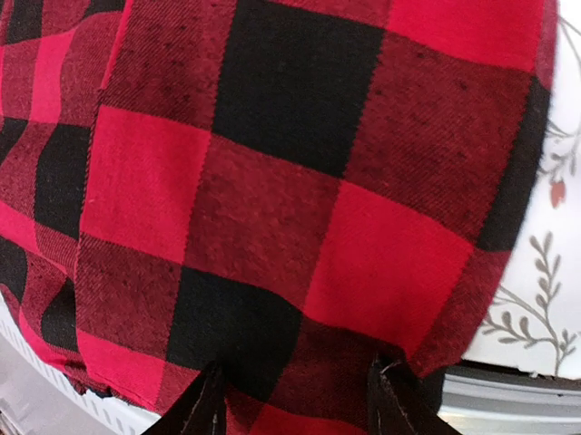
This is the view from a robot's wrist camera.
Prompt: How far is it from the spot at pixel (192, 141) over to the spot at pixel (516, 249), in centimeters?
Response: about 10cm

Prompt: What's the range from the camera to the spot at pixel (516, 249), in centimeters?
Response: about 7cm

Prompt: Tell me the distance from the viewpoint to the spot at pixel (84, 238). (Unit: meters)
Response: about 0.09m

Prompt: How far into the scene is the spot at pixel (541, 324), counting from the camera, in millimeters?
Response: about 72mm

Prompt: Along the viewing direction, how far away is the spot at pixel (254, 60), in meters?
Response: about 0.07m

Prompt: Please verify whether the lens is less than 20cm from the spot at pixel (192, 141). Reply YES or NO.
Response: YES

